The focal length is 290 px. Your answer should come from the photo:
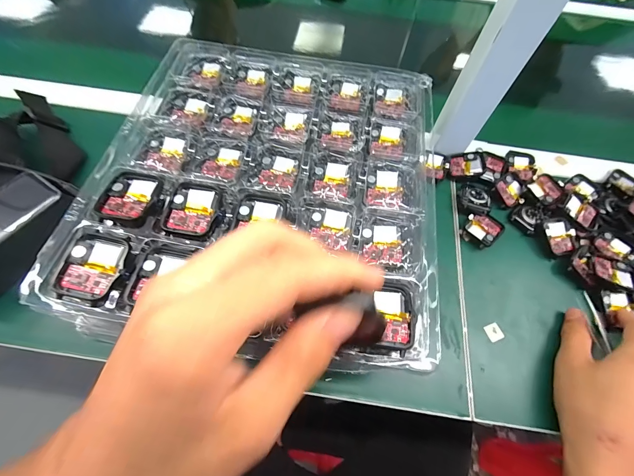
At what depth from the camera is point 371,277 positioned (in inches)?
4.67

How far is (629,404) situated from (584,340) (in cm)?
5.9

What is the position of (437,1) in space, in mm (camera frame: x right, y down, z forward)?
(250, -492, 610)

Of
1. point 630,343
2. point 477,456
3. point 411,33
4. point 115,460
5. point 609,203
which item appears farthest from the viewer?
point 477,456

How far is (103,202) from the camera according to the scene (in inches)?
8.51

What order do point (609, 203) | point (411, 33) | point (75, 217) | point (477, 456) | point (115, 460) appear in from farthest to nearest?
point (477, 456)
point (411, 33)
point (609, 203)
point (75, 217)
point (115, 460)

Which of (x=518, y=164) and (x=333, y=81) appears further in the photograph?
(x=518, y=164)

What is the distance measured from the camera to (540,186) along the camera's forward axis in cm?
35.7

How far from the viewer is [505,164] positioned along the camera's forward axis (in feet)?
1.25

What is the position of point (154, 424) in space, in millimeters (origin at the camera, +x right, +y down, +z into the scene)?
(-52, 60, 93)

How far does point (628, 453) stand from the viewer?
0.705 feet

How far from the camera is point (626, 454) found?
0.21 meters

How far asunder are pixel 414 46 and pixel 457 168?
47.9 cm

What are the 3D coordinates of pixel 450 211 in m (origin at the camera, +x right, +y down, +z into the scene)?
(0.163, -0.033, 0.356)

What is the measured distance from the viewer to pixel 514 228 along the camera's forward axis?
347mm

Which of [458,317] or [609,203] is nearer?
[458,317]

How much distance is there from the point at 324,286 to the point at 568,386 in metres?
0.29

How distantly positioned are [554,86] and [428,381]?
3.698 ft

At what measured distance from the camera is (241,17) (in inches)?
43.95

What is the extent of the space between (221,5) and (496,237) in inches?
48.55

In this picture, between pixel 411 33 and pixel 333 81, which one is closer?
pixel 333 81

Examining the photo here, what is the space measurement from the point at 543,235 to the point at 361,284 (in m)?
0.33

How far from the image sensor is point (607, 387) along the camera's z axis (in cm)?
23.6
